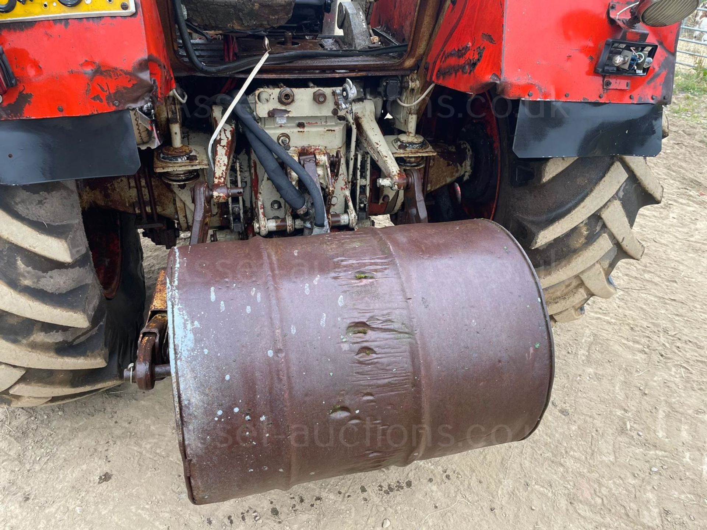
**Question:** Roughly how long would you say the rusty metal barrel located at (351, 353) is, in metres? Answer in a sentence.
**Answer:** In real life, the rusty metal barrel located at (351, 353) is about 0.893 metres long.

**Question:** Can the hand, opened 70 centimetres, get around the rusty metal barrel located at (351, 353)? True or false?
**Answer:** true

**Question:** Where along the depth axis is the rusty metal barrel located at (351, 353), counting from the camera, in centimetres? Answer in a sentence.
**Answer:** The rusty metal barrel located at (351, 353) has a depth from the camera of 158.1 centimetres.

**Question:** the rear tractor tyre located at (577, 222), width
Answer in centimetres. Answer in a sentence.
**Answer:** Measured across, the rear tractor tyre located at (577, 222) comes to 45.9 centimetres.

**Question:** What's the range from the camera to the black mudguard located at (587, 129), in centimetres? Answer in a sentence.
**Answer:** Relative to the camera, the black mudguard located at (587, 129) sits at a depth of 183.9 centimetres.

